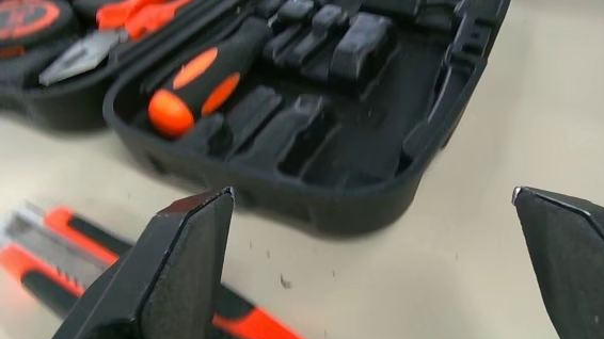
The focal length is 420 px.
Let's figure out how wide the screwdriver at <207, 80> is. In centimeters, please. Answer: 2.4 centimeters
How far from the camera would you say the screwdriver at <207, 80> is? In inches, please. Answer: 7.5 inches
